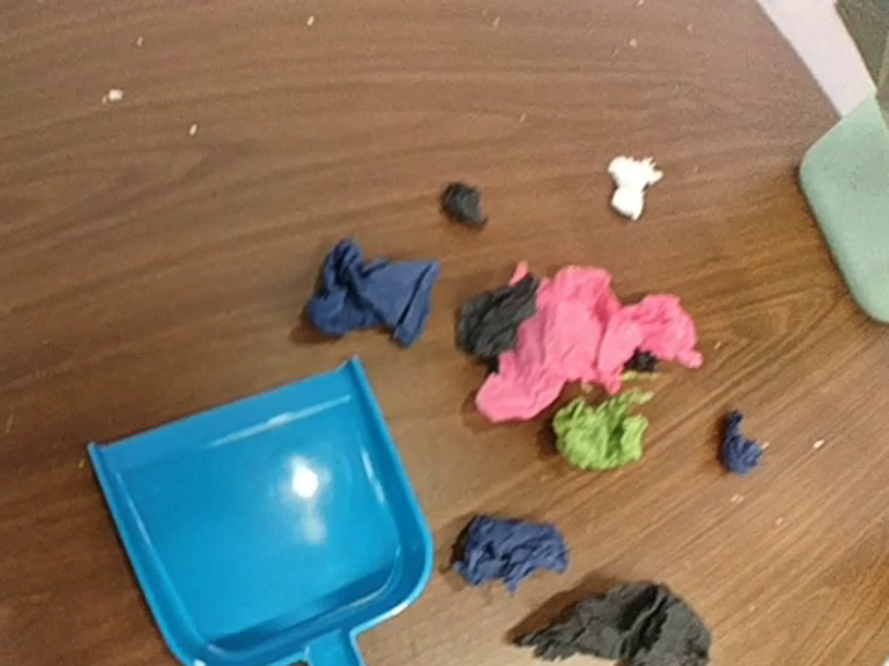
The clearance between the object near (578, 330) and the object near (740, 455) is 4.2 cm.
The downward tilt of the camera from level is 60 deg.
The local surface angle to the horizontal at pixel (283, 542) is 0 deg.
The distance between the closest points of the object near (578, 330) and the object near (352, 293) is 3.8 cm.
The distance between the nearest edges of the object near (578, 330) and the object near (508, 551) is 4.5 cm.
